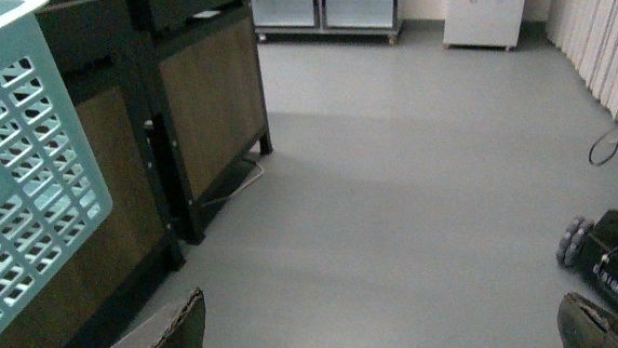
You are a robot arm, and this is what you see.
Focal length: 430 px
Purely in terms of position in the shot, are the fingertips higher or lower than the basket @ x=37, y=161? lower
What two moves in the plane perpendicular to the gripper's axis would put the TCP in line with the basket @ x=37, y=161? 247 millimeters left; 64 millimeters down
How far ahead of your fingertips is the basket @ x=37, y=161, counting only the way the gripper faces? 226 millimeters
